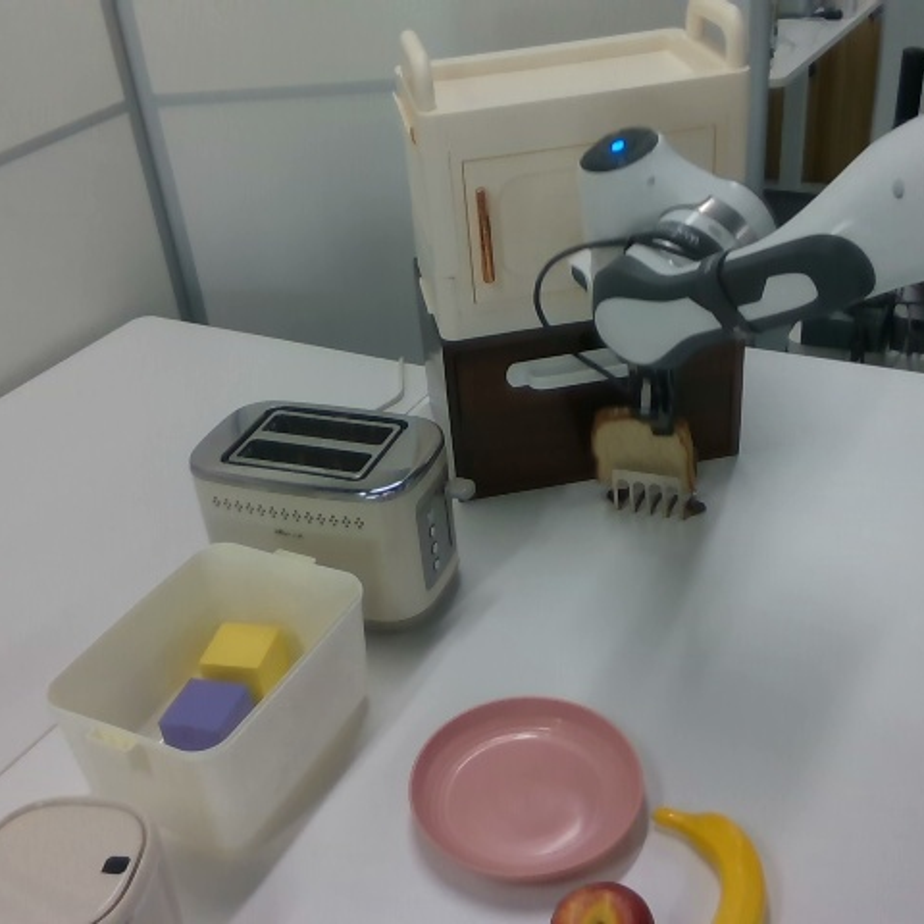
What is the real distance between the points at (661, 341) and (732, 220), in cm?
12.2
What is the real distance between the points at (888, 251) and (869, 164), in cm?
6.0
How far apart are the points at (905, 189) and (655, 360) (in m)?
0.252
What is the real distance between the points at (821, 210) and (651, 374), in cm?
35.5
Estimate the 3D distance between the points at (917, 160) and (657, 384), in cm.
42.5
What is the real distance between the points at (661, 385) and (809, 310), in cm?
32.5
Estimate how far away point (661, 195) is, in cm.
97.8
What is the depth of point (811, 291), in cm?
81.9
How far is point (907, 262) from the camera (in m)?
0.786
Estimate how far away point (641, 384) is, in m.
1.155
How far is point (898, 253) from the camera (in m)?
0.783
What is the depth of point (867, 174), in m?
0.786
